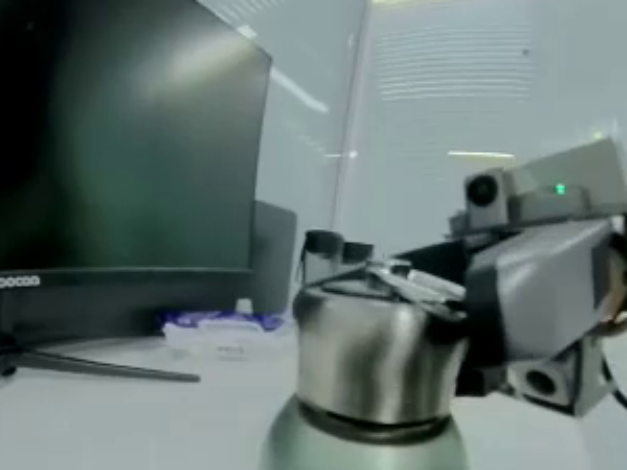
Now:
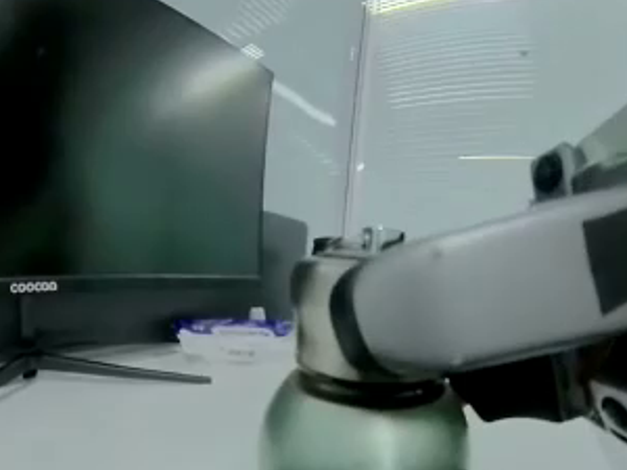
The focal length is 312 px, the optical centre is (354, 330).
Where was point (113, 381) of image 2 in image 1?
[98, 379]
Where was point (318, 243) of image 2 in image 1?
[310, 237]
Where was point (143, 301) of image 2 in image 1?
[128, 293]
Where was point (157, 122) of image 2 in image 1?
[150, 104]
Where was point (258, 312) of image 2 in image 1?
[245, 304]
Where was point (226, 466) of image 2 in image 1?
[219, 467]
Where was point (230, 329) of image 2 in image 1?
[217, 322]
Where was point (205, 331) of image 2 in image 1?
[192, 325]
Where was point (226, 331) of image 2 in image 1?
[213, 325]
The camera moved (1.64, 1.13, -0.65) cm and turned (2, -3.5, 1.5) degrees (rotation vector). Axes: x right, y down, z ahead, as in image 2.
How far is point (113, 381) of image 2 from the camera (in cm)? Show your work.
Same point in image 1: (98, 379)
Lens distortion: too large to triangulate
Estimated depth ≈ 29.9 cm
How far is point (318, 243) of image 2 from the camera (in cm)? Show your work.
Same point in image 1: (310, 237)
Lens distortion: small
Without the rotation = (310, 237) rotated by (-2, 3.5, -1.5) degrees = (327, 250)
Disparity in x = 327 - 318 = 9 px, too small to triangulate
Estimated depth ≈ 53.9 cm
